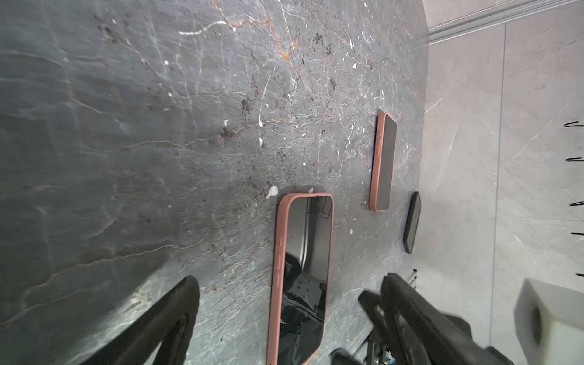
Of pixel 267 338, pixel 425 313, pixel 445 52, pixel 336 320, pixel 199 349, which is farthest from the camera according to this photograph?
pixel 445 52

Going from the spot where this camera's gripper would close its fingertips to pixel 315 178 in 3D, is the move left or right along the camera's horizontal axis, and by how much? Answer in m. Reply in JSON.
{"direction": "right", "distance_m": 0.025}

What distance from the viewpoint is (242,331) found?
0.147 meters

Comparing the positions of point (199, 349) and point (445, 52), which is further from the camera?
point (445, 52)

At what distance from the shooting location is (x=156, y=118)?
0.334 ft

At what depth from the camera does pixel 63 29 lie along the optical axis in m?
0.078

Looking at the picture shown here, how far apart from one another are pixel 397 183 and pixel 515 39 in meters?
0.563

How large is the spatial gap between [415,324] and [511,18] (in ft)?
2.960

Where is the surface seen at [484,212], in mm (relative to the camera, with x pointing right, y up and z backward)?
(544, -104, -576)

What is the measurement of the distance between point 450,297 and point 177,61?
2.712ft

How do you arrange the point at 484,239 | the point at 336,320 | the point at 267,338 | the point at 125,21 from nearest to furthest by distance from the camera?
the point at 125,21 < the point at 267,338 < the point at 336,320 < the point at 484,239

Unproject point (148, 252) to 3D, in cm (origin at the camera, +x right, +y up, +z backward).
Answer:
(-7.1, -3.7, -10.2)

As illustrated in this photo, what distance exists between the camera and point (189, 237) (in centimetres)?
11.6

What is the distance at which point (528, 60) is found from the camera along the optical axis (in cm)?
55.3

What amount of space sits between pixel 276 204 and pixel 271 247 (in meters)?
0.033

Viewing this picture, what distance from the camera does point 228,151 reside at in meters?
0.132

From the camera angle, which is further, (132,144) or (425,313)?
(132,144)

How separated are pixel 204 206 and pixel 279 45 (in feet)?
0.420

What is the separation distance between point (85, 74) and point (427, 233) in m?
0.805

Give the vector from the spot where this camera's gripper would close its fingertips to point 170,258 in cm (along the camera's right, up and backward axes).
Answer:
(-6.4, 0.8, -1.5)

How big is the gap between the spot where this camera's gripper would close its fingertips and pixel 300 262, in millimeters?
100

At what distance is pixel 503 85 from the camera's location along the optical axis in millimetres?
580

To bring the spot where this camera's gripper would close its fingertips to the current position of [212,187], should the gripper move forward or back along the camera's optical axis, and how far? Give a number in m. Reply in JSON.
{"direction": "forward", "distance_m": 0.031}

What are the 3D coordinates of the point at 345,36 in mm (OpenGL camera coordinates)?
(63, 151, -241)

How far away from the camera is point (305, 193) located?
0.192 meters

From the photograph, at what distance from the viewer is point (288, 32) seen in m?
0.169
